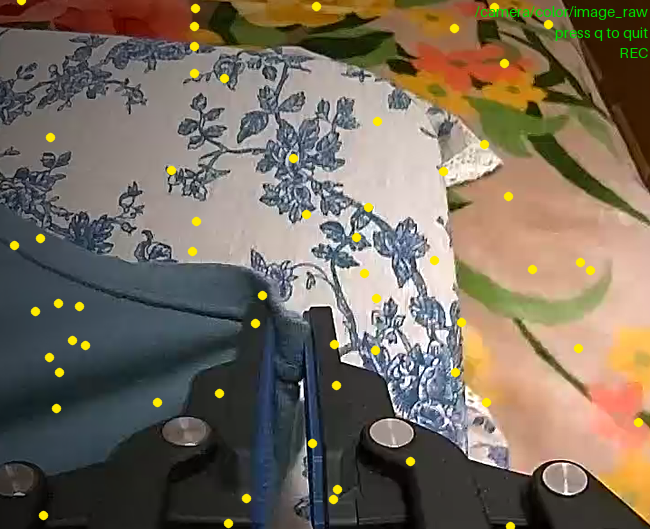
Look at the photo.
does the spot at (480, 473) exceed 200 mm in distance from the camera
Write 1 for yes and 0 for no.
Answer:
0
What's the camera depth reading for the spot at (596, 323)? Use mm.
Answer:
509 mm
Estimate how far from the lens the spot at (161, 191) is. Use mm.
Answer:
207 mm
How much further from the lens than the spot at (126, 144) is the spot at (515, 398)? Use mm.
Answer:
239 mm
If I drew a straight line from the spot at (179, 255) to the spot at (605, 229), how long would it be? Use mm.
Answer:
533 mm
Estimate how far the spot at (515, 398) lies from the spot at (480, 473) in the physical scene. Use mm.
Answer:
410 mm
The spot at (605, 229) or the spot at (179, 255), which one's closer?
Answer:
The spot at (179, 255)
